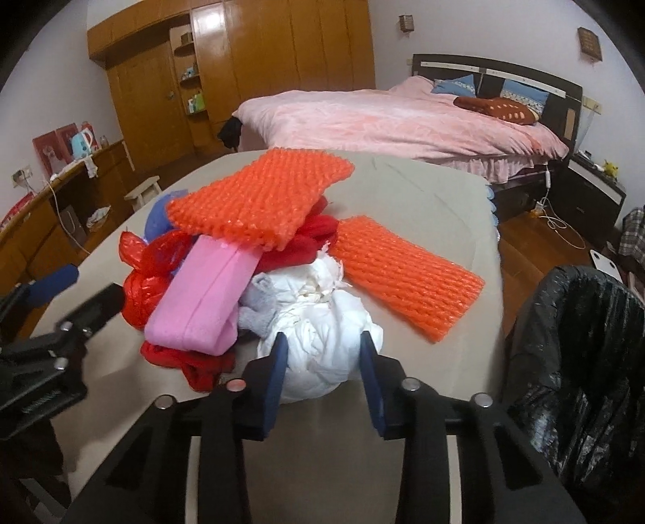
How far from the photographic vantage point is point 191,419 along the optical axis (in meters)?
0.06

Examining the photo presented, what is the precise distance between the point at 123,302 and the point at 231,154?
531mm

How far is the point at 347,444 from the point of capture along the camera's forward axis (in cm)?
10.7

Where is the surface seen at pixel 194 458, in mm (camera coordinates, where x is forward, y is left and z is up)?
(100, 75, -107)

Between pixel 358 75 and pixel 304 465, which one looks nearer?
pixel 304 465

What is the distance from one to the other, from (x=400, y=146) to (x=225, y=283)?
669mm

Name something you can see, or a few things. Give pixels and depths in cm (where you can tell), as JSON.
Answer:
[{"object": "pink packet", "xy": [206, 302], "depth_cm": 10.6}, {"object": "white crumpled wad", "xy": [319, 343], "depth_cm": 11.6}, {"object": "black liner", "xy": [585, 343]}]

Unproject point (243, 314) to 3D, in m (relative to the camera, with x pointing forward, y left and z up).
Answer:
(0.121, 0.040, -0.020)

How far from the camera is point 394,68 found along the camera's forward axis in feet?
7.60

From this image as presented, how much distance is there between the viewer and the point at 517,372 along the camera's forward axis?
0.10 meters

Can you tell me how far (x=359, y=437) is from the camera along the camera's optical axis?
10.9cm

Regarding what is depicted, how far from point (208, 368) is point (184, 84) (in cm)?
353.9

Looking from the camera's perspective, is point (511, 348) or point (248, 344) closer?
point (511, 348)

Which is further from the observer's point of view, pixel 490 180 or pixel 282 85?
pixel 282 85

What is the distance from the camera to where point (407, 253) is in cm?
18.6

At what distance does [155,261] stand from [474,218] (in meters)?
0.32

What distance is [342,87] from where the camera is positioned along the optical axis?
2706mm

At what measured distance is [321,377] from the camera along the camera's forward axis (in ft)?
0.36
